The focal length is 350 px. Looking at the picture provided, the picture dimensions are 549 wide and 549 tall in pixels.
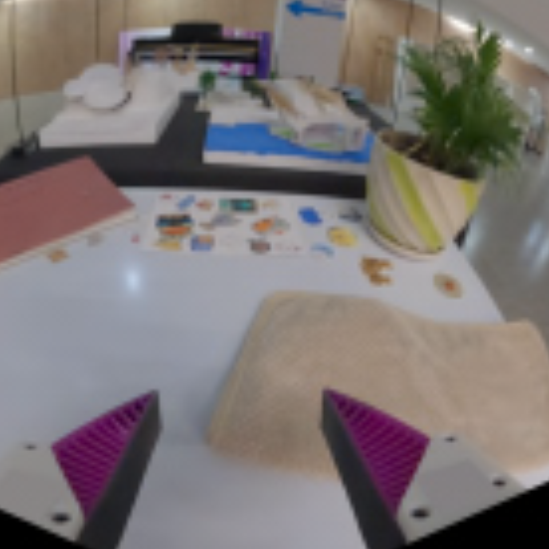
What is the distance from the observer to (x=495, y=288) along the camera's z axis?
1897 mm

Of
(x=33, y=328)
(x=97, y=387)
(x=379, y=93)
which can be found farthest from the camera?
(x=379, y=93)

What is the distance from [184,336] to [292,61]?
11.317 feet

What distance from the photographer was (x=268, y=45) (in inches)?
141.75

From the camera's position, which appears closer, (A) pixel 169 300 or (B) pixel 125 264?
(A) pixel 169 300

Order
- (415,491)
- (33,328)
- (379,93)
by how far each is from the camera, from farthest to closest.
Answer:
1. (379,93)
2. (33,328)
3. (415,491)

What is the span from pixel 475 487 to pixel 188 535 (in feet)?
0.709

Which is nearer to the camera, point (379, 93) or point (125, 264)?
point (125, 264)

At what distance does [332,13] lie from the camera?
2604 millimetres

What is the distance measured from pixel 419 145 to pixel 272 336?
1.126 ft

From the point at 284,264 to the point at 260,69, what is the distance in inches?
139.88

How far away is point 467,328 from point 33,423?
47.1 centimetres

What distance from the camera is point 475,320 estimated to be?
0.415 metres

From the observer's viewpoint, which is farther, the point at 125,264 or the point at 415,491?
the point at 125,264

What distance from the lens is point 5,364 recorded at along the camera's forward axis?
0.264m

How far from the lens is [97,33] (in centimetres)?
366.5

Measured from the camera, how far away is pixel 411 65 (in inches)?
14.30

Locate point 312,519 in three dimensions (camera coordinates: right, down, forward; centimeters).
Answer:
(3.4, 18.9, 21.9)

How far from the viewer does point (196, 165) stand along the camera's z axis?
2.255 ft

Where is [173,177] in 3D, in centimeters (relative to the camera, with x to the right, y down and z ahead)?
(-20.3, -19.8, 66.7)

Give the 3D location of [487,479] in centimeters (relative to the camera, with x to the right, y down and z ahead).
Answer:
(6.4, 6.0, 7.3)

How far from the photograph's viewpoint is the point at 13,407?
0.767 feet

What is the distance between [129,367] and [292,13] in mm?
3488
